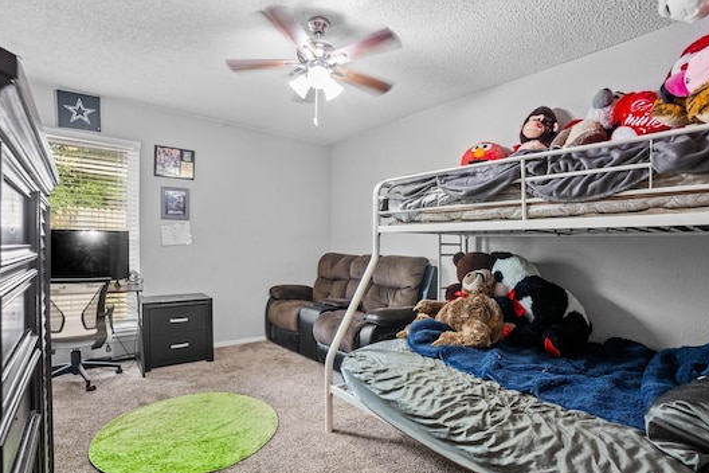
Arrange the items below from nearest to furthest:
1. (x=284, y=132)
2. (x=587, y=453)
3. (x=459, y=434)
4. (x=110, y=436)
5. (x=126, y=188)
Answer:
(x=587, y=453)
(x=459, y=434)
(x=110, y=436)
(x=126, y=188)
(x=284, y=132)

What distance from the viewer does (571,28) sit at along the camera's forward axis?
7.39 feet

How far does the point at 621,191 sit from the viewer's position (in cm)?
136

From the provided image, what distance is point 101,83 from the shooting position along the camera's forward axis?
3.16m

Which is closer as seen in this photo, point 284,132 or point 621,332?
point 621,332

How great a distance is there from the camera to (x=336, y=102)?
11.4ft

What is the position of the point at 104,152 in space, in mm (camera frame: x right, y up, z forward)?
(-2239, 746, 3504)

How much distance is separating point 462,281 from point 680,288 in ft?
4.03

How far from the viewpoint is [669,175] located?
1.27m

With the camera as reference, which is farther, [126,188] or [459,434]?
[126,188]

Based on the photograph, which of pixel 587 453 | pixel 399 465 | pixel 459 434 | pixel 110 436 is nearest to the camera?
pixel 587 453

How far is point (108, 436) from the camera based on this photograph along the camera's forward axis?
2104 mm

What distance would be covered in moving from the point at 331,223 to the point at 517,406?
367 centimetres

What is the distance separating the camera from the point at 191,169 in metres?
3.89

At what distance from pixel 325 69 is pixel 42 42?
1.82 meters

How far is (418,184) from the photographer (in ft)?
7.13

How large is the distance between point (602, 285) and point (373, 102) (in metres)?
2.37

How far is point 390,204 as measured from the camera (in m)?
2.34

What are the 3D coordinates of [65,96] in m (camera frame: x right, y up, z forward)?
(-2.40, 1.16, 3.28)

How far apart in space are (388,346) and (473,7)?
6.39 feet

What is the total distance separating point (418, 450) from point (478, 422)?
731 mm

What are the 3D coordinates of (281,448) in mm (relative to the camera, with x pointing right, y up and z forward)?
(-380, -1112, 1936)

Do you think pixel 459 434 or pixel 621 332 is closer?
pixel 459 434
